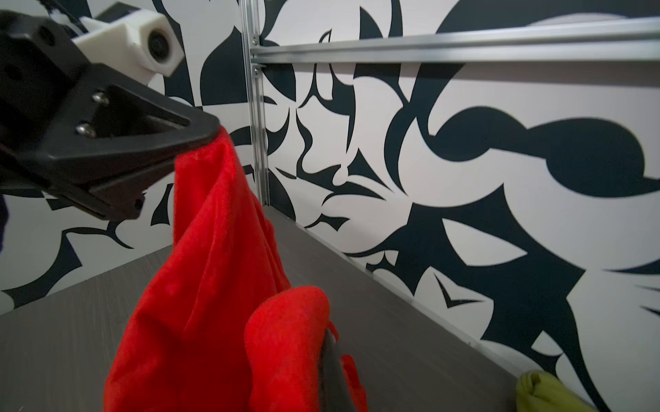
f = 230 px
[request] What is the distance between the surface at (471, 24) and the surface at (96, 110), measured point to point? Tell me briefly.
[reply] 40.3 cm or so.
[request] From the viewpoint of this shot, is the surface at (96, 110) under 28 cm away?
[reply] Yes.
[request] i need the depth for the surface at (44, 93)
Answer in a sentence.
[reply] It's 11.7 cm away.
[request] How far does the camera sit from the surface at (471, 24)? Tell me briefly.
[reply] About 29.9 cm from the camera.
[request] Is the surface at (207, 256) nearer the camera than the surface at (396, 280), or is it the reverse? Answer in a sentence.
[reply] The surface at (207, 256) is nearer the lens.
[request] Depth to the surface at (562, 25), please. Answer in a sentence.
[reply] That's 22.9 cm.
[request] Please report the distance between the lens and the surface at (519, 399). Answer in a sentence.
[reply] I'd estimate 29.0 cm.
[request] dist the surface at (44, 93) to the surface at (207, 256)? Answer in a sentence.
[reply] I get 11.6 cm.
